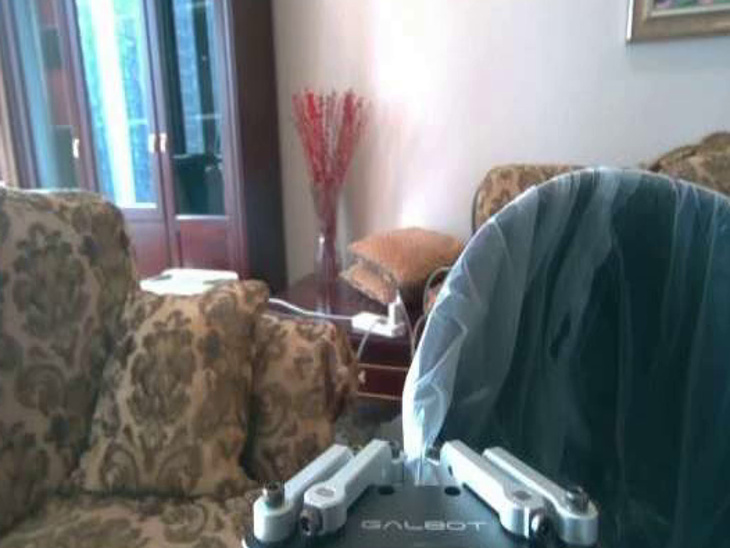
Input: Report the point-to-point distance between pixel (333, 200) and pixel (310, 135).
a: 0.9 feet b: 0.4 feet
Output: a
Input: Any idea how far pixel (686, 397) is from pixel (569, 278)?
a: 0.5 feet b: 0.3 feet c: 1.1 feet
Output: b
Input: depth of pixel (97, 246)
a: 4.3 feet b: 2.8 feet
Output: a
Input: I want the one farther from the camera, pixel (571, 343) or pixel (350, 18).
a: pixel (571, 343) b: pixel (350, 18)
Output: b
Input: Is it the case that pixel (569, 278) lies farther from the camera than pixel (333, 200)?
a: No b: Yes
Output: a
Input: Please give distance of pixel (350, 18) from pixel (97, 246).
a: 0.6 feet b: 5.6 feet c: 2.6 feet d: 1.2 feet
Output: b
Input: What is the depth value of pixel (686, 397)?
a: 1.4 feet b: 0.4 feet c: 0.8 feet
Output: c
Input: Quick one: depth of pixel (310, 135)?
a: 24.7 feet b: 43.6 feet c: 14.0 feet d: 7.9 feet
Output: d
